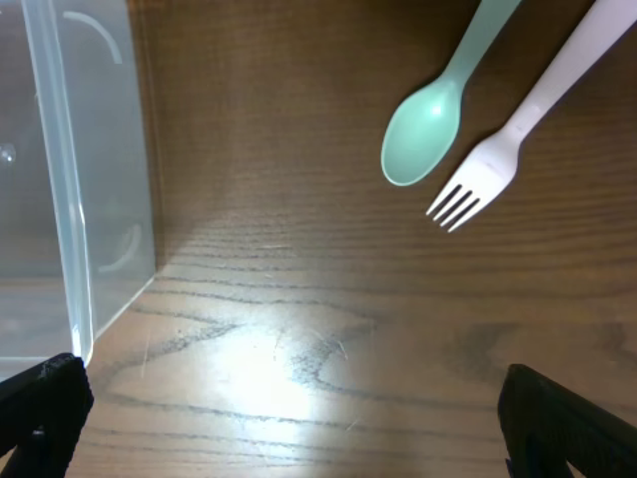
Give me the depth of the spoon.
The distance between the lens and the spoon is 22.0 cm.
Whether the spoon is to the gripper's right. Answer yes or no.
Yes.
where's the pale fork from the tool tip, lateral vertical and depth
From the current fingertip position, the pale fork is reached by moving 9.9 cm right, 0.7 cm up and 14.3 cm forward.
can u tell if the container at column 9, row 226 is left or right of gripper
Horizontally, the container at column 9, row 226 is offset from the gripper to the left.
would 10 cm of forward travel leave the gripper short of the container at column 9, row 226
Answer yes or no.
Yes.
For pointing straight at the spoon, is the needed shift up or down in the camera frame?
For pointing at the spoon, the required shift in the wrist image is up.
